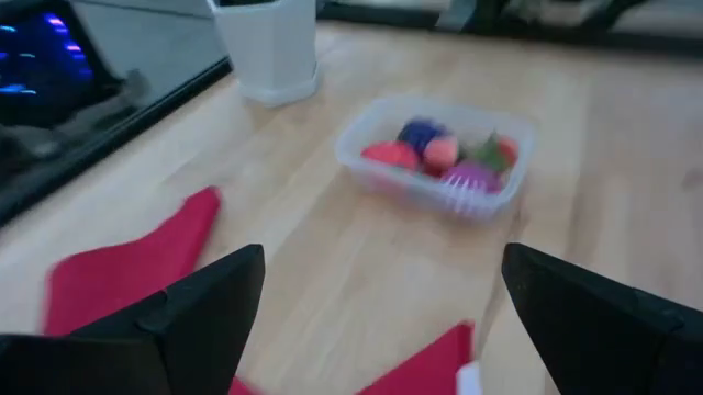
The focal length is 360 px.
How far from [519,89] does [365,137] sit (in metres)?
0.260

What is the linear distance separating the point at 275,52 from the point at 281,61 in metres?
0.019

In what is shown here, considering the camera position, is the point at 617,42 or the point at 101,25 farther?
the point at 101,25

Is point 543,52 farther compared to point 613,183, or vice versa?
point 543,52

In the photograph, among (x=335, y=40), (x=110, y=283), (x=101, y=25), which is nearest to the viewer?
(x=110, y=283)

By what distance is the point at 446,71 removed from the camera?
547 millimetres

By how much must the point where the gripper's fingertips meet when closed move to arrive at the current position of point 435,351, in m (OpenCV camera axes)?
(0.050, 0.091, 0.150)

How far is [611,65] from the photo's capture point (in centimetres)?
51.9

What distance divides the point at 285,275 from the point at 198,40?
113.27 inches

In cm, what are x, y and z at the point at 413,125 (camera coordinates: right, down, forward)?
(6.5, -8.3, 39.2)

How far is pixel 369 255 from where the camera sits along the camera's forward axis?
327 mm

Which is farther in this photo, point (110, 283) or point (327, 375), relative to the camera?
point (110, 283)

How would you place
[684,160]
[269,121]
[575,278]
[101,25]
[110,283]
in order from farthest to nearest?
[101,25] > [269,121] > [684,160] > [110,283] > [575,278]

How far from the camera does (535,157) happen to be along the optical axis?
396 mm

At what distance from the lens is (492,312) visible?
0.280 meters

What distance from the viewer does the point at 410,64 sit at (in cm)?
57.5

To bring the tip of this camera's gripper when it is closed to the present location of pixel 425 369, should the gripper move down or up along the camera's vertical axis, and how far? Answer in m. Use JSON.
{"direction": "down", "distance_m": 0.100}

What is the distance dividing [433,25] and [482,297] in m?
0.535

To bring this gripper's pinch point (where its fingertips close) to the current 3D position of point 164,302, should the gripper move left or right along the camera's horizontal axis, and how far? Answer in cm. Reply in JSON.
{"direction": "left", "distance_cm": 4.7}

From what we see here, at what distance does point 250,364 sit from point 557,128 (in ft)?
1.379

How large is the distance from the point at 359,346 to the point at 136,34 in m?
3.433

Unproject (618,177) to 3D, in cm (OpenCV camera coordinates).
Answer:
(27.5, -2.5, 36.5)

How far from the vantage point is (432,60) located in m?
0.578

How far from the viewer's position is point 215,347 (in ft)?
0.254

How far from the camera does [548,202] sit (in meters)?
0.351

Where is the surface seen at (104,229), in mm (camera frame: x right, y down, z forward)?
(-268, 31, 379)

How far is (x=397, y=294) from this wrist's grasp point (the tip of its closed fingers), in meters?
0.199
